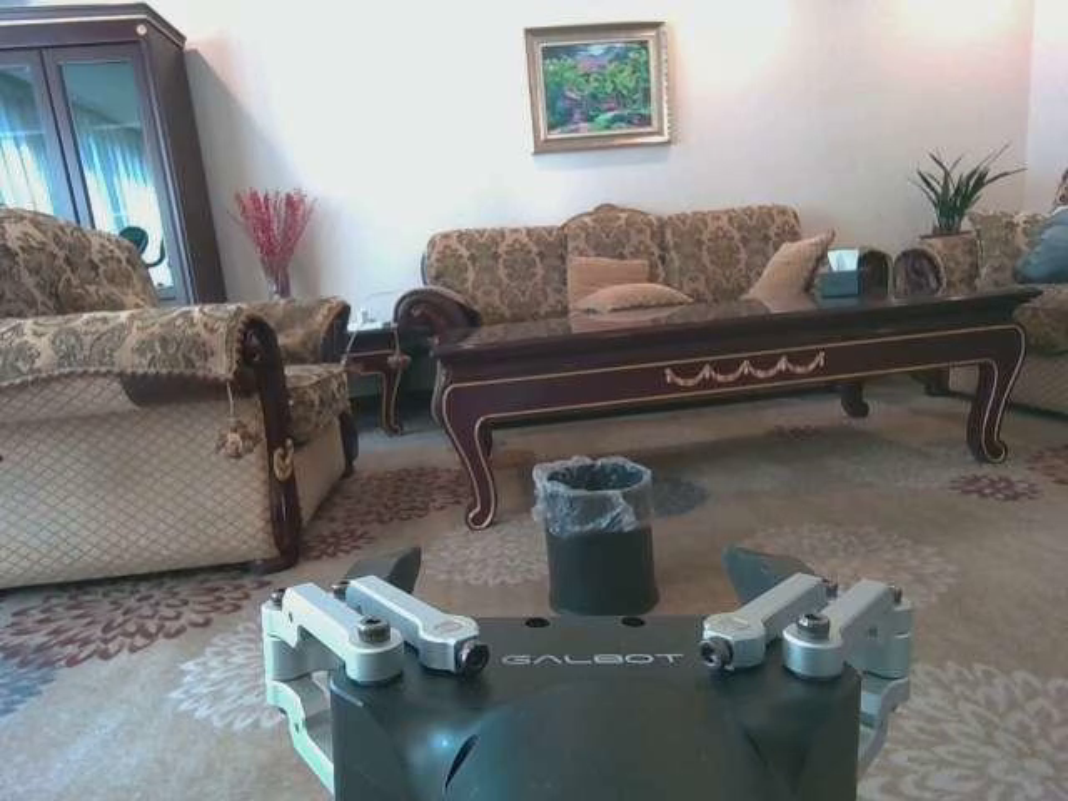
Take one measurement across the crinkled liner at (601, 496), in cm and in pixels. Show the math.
Physical size ≈ 22.2 cm
Edges: (536, 496), (651, 496)
Size in pixels = 651 - 536 = 115 px
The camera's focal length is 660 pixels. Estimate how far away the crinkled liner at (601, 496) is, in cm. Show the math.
Distance = focal length · physical size / size in pixels = 660 · 22.2 / 115 = 127.4 cm
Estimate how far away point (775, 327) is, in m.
1.793
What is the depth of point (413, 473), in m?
2.454
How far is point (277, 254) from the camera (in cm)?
351.4
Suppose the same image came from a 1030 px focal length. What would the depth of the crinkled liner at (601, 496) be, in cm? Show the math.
Distance = focal length · physical size / size in pixels = 1030 · 22.2 / 115 = 198.8 cm
